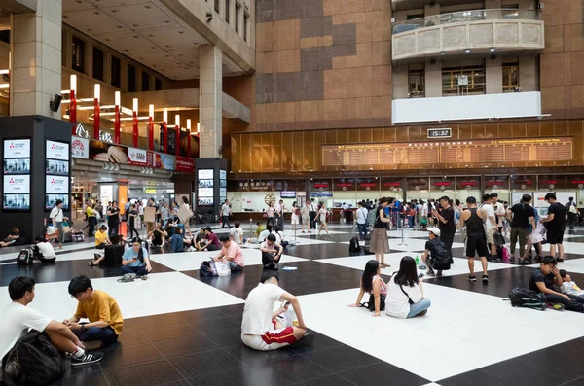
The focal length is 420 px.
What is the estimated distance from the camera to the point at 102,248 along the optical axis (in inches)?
544

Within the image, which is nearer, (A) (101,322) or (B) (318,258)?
(A) (101,322)

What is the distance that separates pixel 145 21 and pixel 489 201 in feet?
72.2

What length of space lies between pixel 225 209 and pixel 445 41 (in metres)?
18.2

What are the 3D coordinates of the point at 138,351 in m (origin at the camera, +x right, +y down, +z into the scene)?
(-1.74, 1.80, 4.78)

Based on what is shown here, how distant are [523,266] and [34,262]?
12548mm

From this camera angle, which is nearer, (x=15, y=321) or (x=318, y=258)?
(x=15, y=321)

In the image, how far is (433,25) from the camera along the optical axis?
28.4 m

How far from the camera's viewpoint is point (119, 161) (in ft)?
75.2

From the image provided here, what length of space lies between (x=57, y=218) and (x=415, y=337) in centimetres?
1408

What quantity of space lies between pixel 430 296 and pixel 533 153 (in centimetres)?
2630

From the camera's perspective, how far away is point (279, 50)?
109 feet

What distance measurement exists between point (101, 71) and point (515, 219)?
95.1 feet

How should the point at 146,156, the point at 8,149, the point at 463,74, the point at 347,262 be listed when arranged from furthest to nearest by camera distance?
the point at 463,74 → the point at 146,156 → the point at 8,149 → the point at 347,262

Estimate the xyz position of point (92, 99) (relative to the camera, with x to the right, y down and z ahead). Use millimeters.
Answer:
(-11599, -5445, 24562)

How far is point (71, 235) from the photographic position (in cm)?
1662

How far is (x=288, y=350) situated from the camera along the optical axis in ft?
15.6

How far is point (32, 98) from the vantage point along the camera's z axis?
15.2 meters

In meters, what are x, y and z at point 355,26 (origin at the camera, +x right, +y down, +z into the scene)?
(4.80, -12.54, 31.75)

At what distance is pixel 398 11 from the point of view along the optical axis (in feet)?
104

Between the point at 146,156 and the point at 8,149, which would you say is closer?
the point at 8,149

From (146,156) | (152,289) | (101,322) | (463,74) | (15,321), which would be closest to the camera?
(15,321)

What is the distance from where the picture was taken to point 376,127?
31.2 m
